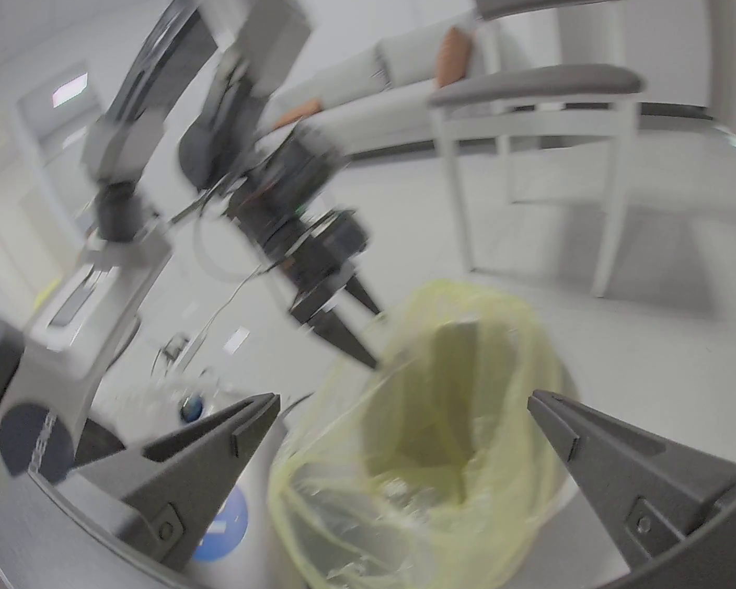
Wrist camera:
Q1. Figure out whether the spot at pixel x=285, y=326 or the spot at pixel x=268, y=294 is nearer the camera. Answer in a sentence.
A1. Of the spot at pixel x=268, y=294 and the spot at pixel x=285, y=326, the lower depth value goes to the spot at pixel x=285, y=326.

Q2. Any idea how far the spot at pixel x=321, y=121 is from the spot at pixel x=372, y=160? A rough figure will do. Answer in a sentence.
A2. The actual distance between the spot at pixel x=321, y=121 and the spot at pixel x=372, y=160 is close to 0.46 m.

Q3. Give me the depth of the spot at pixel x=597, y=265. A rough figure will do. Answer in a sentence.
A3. The spot at pixel x=597, y=265 lies at roughly 0.52 m from the camera.

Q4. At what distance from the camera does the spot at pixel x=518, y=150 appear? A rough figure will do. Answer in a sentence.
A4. In this image, the depth of the spot at pixel x=518, y=150 is roughly 1.12 m.

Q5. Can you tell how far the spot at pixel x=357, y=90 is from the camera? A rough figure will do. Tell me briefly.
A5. The spot at pixel x=357, y=90 sits 1.71 m from the camera.

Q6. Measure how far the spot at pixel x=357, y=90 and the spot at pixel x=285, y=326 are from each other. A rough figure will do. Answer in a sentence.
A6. The estimated distance from the spot at pixel x=285, y=326 to the spot at pixel x=357, y=90 is 1.87 m.

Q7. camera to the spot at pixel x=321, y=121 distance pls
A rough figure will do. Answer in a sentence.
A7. The spot at pixel x=321, y=121 appears at a camera distance of 1.64 m.

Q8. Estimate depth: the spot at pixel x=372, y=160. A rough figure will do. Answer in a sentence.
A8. The range from the camera to the spot at pixel x=372, y=160 is 1.78 m.

